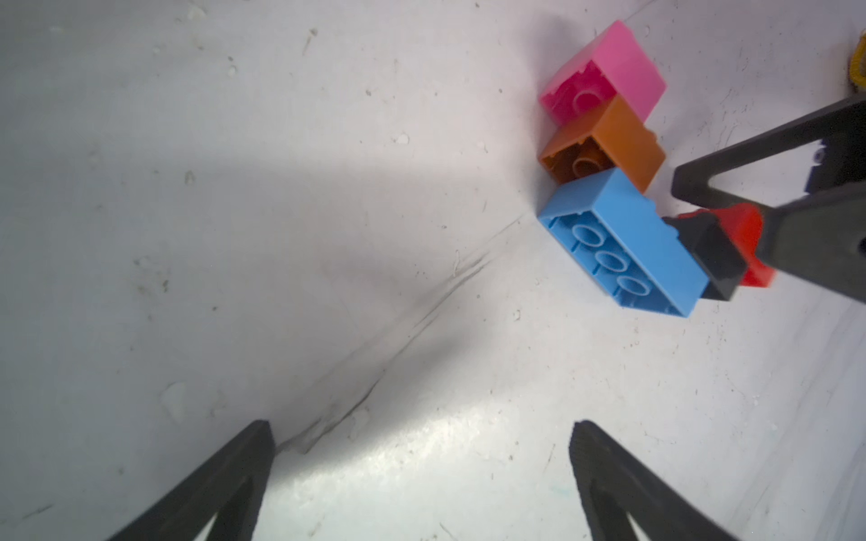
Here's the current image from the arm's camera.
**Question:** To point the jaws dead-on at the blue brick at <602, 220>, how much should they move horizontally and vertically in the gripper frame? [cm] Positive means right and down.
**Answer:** (6.4, -5.2)

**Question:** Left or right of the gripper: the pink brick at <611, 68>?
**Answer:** right

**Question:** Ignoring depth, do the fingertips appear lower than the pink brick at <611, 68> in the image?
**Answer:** Yes

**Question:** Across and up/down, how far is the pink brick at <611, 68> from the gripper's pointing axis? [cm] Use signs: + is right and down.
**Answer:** (6.8, -9.8)

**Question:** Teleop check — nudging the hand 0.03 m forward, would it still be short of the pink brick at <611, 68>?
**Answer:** Yes

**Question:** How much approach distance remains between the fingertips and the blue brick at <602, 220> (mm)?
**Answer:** 43

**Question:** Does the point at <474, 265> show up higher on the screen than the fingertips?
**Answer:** Yes

